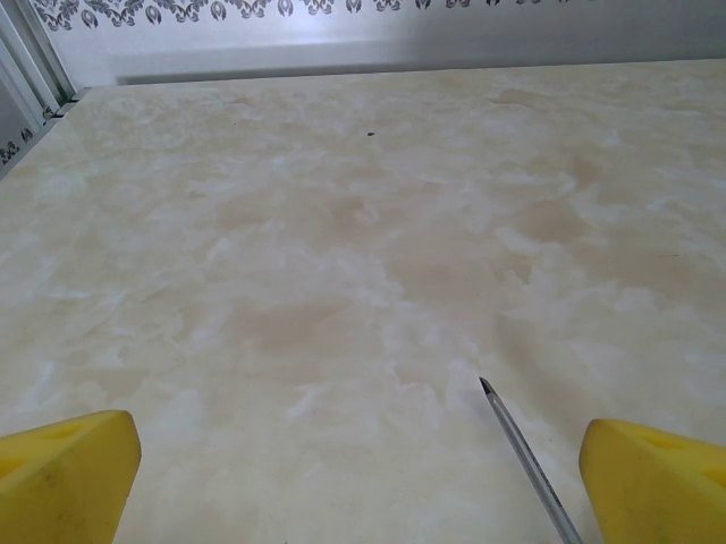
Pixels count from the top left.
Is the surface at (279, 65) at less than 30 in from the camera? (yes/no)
yes
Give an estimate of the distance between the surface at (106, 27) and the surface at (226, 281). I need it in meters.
0.333 m
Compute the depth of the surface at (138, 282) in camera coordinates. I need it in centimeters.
22.7 cm
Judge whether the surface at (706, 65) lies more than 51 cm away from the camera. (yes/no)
no
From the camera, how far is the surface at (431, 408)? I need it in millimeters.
171 mm
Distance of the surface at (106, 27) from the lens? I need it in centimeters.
40.2 cm
